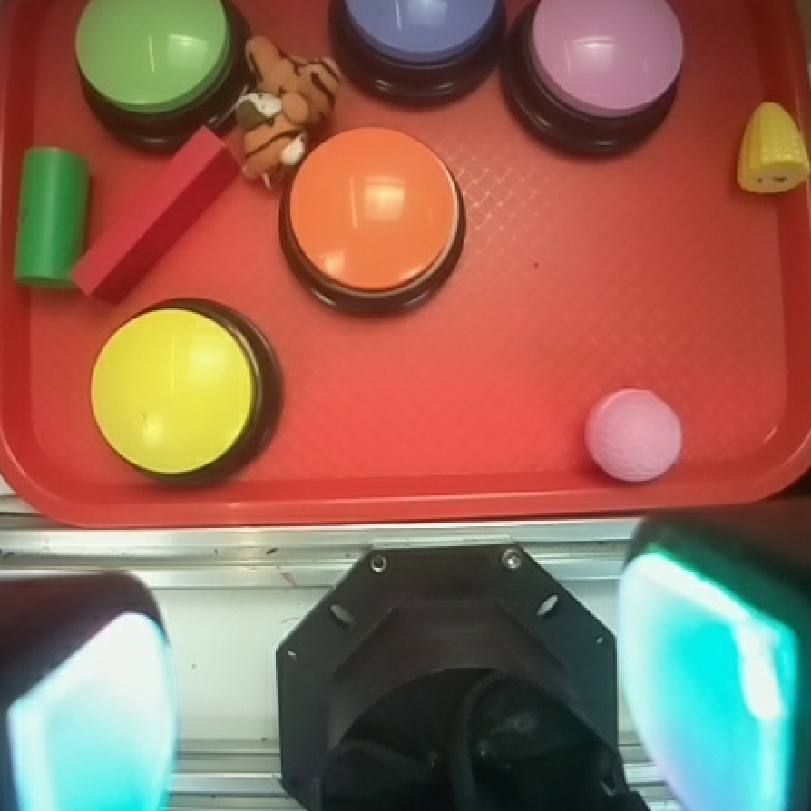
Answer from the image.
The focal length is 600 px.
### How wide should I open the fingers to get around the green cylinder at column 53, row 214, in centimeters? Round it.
3 cm

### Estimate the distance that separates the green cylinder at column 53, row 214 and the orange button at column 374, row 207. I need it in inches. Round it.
6 in

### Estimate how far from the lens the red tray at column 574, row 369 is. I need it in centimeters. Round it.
29 cm

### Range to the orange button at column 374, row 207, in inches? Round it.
10 in

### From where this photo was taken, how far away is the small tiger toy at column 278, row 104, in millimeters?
258 mm

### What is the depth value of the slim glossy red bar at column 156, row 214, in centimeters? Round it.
26 cm

